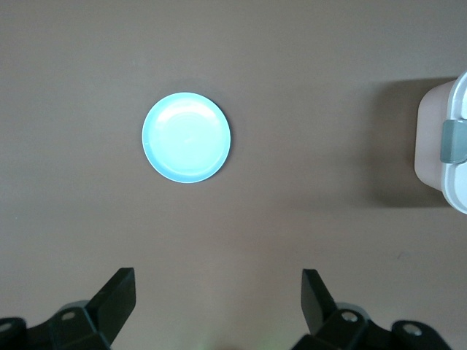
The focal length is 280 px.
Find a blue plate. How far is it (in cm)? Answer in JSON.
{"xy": [185, 127], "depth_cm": 59.3}
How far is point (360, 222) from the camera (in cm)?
60.5
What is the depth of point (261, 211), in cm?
61.7
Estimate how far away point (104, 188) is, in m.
0.635
